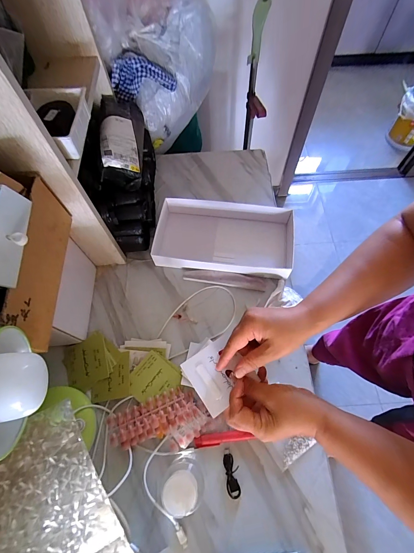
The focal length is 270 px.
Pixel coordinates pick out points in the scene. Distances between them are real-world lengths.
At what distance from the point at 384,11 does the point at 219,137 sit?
64.52 inches

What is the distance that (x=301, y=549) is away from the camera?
15.15 inches

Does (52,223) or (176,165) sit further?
(176,165)

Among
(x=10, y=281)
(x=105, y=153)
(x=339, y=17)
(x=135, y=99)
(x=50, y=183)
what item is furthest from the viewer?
(x=339, y=17)

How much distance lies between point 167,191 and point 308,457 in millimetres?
652

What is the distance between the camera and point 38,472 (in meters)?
0.295

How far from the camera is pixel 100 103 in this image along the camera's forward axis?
582 millimetres

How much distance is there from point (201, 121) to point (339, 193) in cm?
91.3

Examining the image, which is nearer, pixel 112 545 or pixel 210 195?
pixel 112 545

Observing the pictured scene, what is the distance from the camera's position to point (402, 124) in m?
1.684

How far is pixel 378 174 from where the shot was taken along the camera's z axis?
1.609 metres

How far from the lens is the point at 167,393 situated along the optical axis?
0.473m

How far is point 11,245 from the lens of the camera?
285 mm

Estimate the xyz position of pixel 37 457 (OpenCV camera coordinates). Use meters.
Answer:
(-0.191, 0.204, 0.298)

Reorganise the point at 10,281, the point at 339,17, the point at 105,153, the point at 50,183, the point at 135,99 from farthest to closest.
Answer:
the point at 339,17
the point at 135,99
the point at 105,153
the point at 50,183
the point at 10,281

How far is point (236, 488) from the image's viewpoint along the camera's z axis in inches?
16.23

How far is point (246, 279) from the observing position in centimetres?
57.1

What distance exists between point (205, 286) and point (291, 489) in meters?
0.384

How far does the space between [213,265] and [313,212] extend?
1162mm

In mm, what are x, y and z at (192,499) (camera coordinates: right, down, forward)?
(-18, 283, 331)

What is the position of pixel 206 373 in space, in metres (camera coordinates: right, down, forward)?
(0.000, 0.132, 0.360)

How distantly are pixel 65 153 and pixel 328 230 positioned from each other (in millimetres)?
1424

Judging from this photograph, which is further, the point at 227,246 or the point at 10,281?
the point at 227,246
